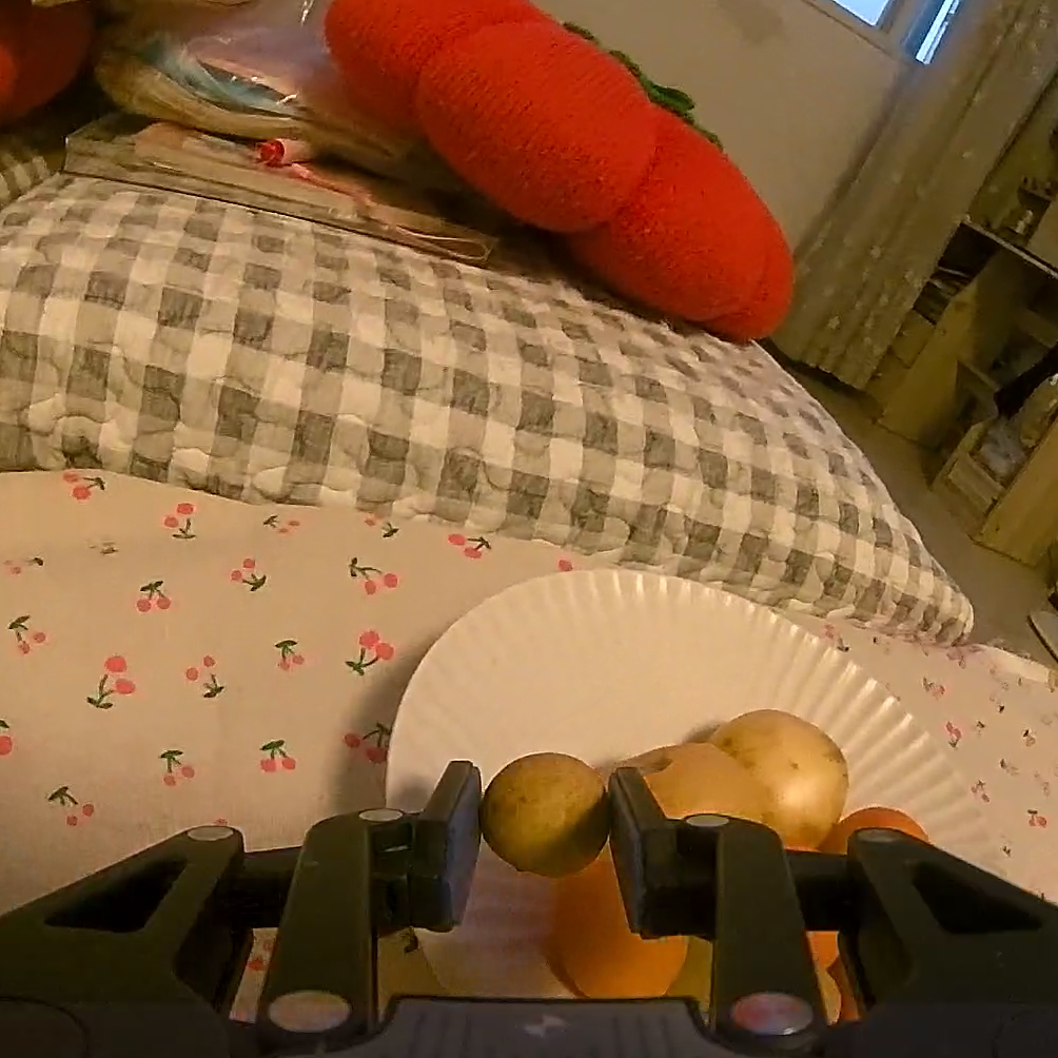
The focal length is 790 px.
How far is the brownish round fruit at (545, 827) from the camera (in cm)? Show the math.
Actual size ~ 2.3 cm
Opposite edges: (545, 753), (545, 877)
Apparent size = 877 - 753 = 124 px
Distance = focal length * actual size / apparent size = 790 * 2.3 / 124 = 14.7 cm
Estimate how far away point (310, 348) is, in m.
0.276
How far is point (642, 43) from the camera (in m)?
1.709
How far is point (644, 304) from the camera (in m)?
0.429
